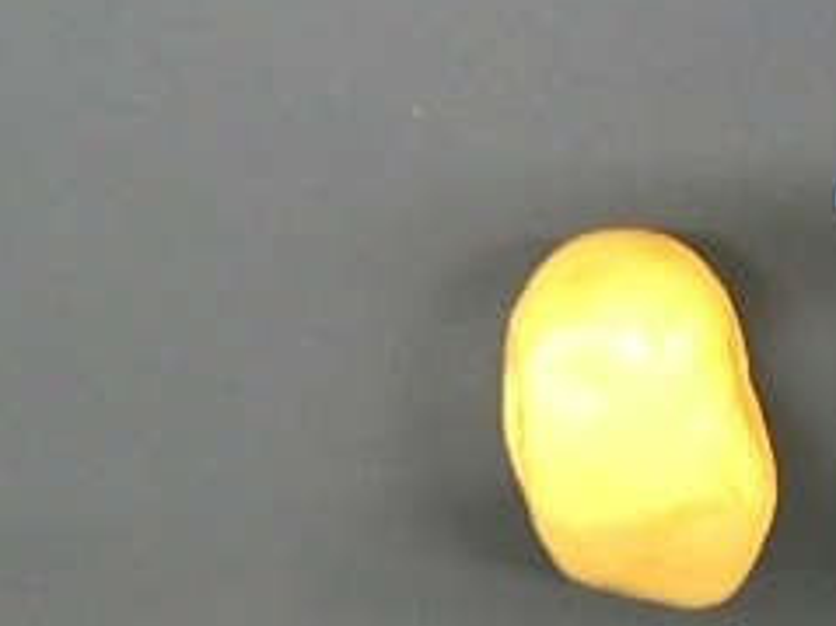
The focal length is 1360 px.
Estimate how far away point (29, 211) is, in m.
0.332
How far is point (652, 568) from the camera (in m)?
0.305
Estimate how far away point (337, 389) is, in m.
0.344
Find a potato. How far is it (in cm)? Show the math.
Location: (638, 417)
Endpoints: (584, 232), (680, 605)
Apparent size = √((680 - 584)² + (605 - 232)²) = 385 px
Actual size ≈ 8.8 cm
Distance from the camera = focal length · actual size / apparent size = 1360 · 8.8 / 385 = 31.1 cm
